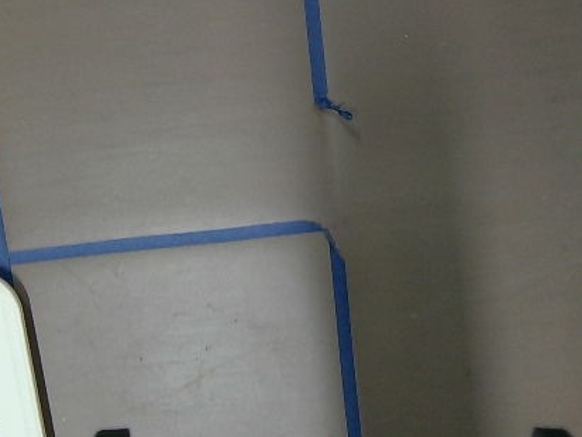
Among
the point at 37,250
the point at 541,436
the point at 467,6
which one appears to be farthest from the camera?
the point at 37,250

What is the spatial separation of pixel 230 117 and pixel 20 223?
0.169 m

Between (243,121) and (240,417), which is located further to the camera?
(240,417)

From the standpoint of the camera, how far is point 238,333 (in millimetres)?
478

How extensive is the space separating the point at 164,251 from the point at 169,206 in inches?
1.30

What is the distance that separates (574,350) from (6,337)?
0.413m

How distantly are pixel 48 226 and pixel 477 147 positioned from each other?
30.8cm

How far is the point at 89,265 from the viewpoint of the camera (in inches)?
18.56

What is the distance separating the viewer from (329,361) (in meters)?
0.480

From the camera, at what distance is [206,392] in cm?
48.6

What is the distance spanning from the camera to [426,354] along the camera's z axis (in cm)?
47.9

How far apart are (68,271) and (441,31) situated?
1.024 feet

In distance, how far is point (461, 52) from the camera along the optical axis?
0.444m

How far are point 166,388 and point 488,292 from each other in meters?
0.245

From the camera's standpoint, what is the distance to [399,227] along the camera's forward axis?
0.464 metres

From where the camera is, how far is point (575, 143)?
0.453 metres

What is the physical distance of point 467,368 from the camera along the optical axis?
480 mm

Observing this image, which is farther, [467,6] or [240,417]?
[240,417]

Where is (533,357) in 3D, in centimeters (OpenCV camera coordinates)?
(17.6, 10.1, 47.8)

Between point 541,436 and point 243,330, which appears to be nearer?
point 541,436

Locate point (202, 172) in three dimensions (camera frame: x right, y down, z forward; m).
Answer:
(-0.063, -0.032, 0.459)

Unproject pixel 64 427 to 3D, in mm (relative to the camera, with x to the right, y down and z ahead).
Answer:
(-170, 157, 491)

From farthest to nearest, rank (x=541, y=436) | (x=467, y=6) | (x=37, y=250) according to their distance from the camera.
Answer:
1. (x=37, y=250)
2. (x=467, y=6)
3. (x=541, y=436)
